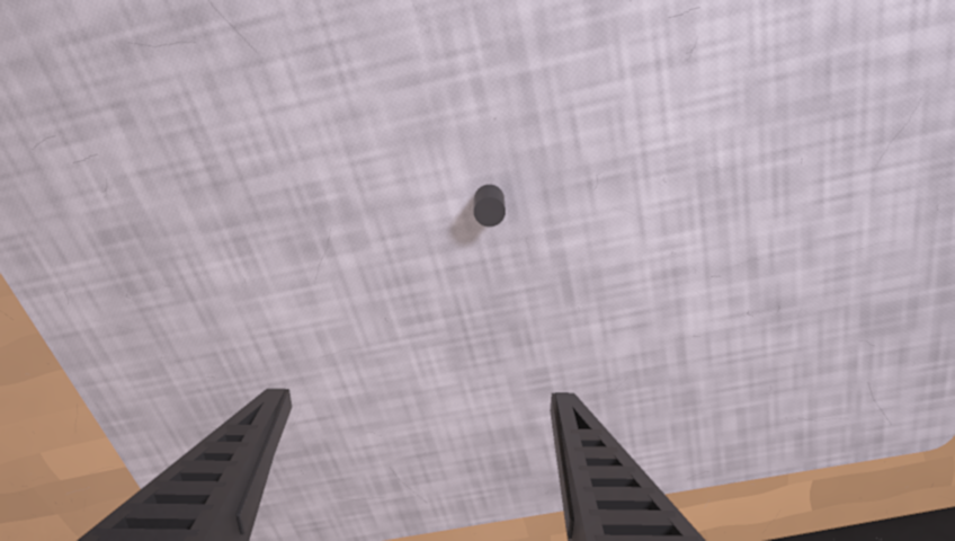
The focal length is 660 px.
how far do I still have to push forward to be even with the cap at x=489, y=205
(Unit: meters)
0.201 meters
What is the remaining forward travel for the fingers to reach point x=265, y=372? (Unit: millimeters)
217 millimeters
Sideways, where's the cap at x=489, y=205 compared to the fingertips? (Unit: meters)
0.016 meters right
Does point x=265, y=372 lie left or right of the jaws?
left
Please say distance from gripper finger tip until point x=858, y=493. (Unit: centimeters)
42.9 centimeters
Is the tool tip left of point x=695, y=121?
yes
